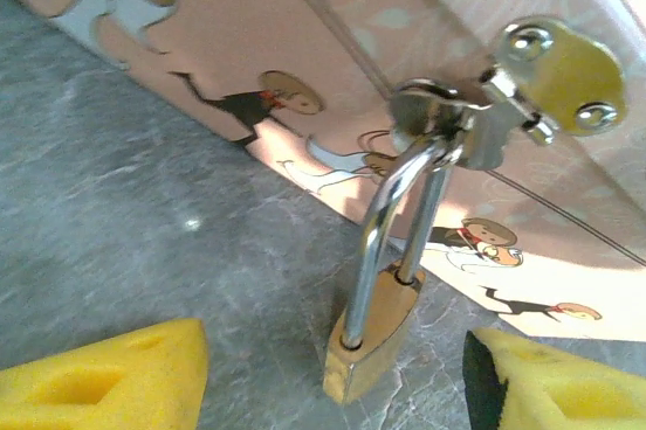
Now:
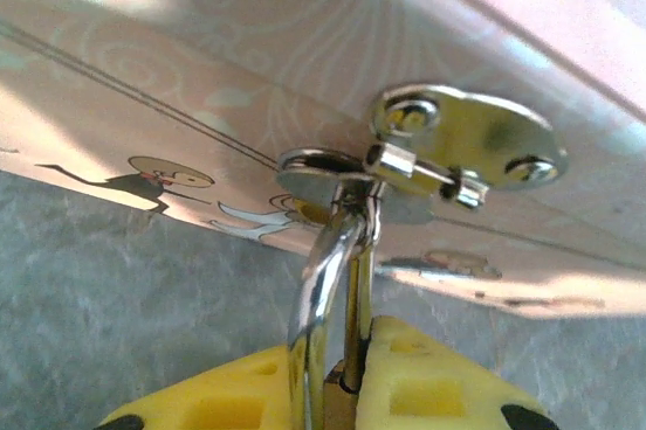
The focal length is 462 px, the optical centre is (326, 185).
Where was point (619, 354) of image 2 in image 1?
hidden
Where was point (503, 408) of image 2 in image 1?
on the gripper
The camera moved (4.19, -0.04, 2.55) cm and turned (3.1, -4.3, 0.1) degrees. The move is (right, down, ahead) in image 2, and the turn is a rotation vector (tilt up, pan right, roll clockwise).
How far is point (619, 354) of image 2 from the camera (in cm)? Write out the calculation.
In image 1: hidden, so can't triangulate
Depth by eye ≈ 17.7 cm
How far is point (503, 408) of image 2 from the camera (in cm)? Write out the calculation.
In image 1: it moves with the camera, so can't triangulate
Depth by eye ≈ 6.1 cm
